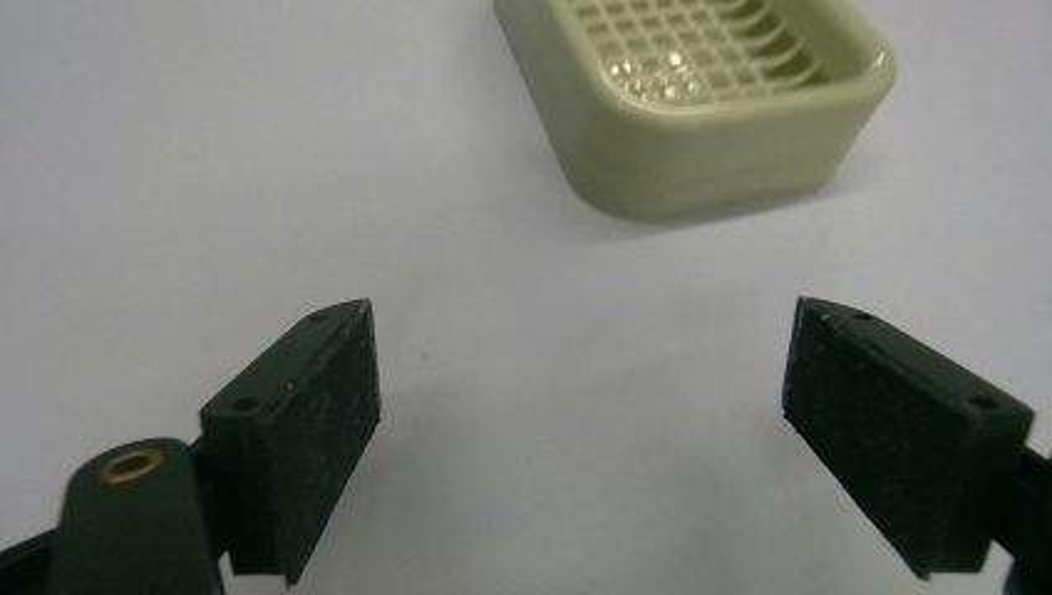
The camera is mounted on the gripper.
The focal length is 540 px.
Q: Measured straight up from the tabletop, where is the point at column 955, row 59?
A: around 0.0 cm
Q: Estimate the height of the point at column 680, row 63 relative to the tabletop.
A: around 1.6 cm
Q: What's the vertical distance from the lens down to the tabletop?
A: around 11.5 cm
